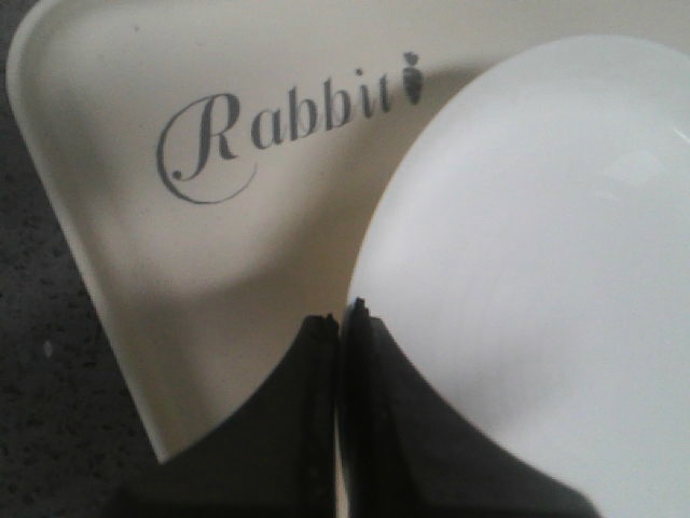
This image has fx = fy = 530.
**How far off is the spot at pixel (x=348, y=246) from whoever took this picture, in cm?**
17.3

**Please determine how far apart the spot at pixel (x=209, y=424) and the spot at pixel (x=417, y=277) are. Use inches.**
2.9

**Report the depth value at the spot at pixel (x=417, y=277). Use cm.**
16.7

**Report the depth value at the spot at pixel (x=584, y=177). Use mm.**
186

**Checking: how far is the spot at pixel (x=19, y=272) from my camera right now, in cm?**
13.8

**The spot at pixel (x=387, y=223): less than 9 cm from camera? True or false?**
False.

